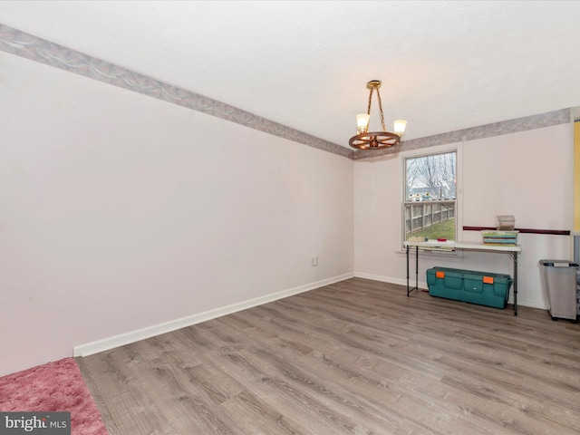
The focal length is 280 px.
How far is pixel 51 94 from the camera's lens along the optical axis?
2328 mm

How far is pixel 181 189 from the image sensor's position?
10.2 ft

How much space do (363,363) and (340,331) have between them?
676 mm

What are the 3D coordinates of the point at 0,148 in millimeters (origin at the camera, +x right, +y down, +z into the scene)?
(-2185, -523, 2104)

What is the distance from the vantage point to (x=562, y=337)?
9.23 feet

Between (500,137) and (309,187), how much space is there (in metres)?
2.87

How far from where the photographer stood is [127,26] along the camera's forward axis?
2117 millimetres

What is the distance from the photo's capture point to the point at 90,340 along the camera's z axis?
98.5 inches

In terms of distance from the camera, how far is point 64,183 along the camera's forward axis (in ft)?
7.82

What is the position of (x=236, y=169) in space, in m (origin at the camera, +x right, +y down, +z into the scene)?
(-0.70, -0.62, 3.61)

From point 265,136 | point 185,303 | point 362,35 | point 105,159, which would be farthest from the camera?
point 265,136

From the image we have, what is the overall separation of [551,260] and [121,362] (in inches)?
195

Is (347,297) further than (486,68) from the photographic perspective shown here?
Yes

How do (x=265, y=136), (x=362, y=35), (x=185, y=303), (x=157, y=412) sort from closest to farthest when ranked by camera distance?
(x=157, y=412)
(x=362, y=35)
(x=185, y=303)
(x=265, y=136)

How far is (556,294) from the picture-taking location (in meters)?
3.29

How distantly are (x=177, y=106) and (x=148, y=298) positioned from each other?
2.08 metres

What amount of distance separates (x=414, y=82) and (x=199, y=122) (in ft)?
7.90

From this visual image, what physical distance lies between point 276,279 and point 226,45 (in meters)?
3.01

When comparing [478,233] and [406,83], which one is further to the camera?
[478,233]

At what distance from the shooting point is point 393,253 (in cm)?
511

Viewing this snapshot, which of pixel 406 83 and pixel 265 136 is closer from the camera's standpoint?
pixel 406 83

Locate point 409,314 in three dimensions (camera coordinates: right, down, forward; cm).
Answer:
(150, 123, 351)

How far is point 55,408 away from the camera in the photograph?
1.76 m
